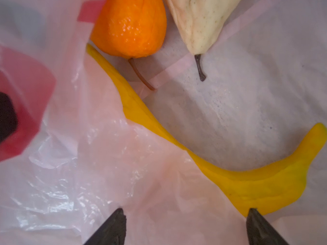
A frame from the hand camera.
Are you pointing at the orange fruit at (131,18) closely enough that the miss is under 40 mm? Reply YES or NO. NO
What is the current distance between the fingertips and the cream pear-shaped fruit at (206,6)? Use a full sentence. The cream pear-shaped fruit at (206,6) sits 12.8 cm from the gripper's fingertips.
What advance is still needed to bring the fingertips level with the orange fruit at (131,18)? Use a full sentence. Along where the gripper points, the separation between its tips and the orange fruit at (131,18) is 6.3 cm.
